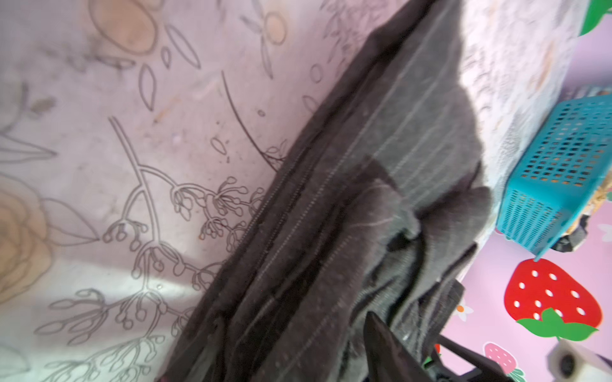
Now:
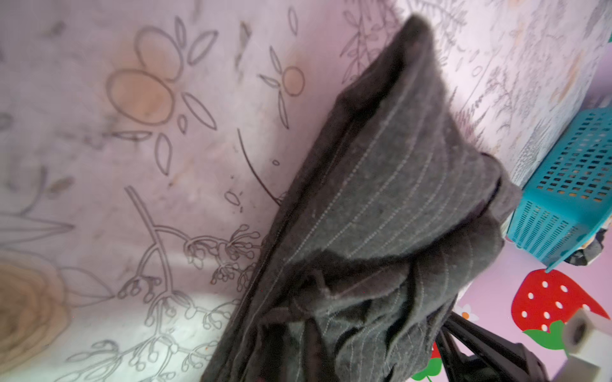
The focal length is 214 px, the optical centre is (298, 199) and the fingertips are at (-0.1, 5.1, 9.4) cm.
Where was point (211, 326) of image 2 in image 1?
[201, 288]
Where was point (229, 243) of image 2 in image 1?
[217, 195]
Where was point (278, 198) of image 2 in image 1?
[265, 153]
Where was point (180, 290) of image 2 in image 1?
[168, 242]
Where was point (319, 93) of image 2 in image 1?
[301, 45]
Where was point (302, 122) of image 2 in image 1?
[286, 73]
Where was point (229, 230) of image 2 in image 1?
[216, 181]
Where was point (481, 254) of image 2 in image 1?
[478, 213]
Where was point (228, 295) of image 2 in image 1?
[217, 255]
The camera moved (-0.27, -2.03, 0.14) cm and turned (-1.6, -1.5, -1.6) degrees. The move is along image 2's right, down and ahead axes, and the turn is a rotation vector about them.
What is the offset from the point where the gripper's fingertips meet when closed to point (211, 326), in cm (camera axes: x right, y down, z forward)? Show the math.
Match in image 1: (201, 288)
Lens distortion: small
Corrected for the turn = (201, 288) rotated by (1.6, 1.5, 1.6) degrees = (206, 278)
Shift in y = 278 - 326 = -48 px
Pixels from centre = 278 - 199 = 79 px
Depth = (focal length * move down - pixels from centre * move ahead) / shift = (214 * (-2.03) - 79 * 0.14) / (-48) = (-434.42 - 11.06) / (-48) = -445.48 / (-48) = 9.3 cm
Right of the camera ≈ -3.7 cm
Down from the camera ≈ 5.2 cm
Offset = (right, down, depth) - fingertips = (-3.7, 5.2, 9.3) - (-0.1, 5.1, 9.4) = (-3.6, 0.1, -0.1) cm
Would the fingertips close on that exact spot? maybe
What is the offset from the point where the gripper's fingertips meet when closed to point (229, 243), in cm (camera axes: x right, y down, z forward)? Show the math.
Match in image 1: (217, 195)
Lens distortion: small
Corrected for the turn = (217, 195) rotated by (1.6, 1.5, 1.6) degrees = (223, 187)
Shift in y = 187 - 243 = -56 px
Pixels from centre = 187 - 199 = -12 px
Depth = (focal length * move down - pixels from centre * move ahead) / shift = (214 * (-2.03) - (-12) * 0.14) / (-56) = (-434.42 - (-1.68)) / (-56) = -432.74 / (-56) = 7.7 cm
Right of the camera = (x - centre x) * depth / focal length = (229 - 298) * 7.7 / 214 = -2.5 cm
Down from the camera = (y - centre y) * depth / focal length = (243 - 199) * 7.7 / 214 = 1.6 cm
Offset = (right, down, depth) - fingertips = (-2.5, 1.6, 7.7) - (-0.1, 5.1, 9.4) = (-2.4, -3.5, -1.7) cm
Would the fingertips close on that exact spot? no
